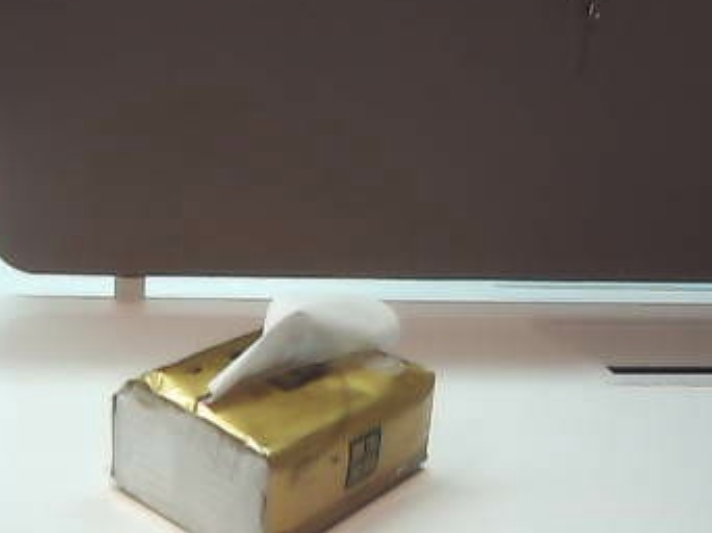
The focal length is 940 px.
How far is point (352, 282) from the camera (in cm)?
74.3
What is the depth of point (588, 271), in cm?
74.5
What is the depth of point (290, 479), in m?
0.404
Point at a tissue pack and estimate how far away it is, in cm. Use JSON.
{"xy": [255, 469], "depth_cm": 39.5}
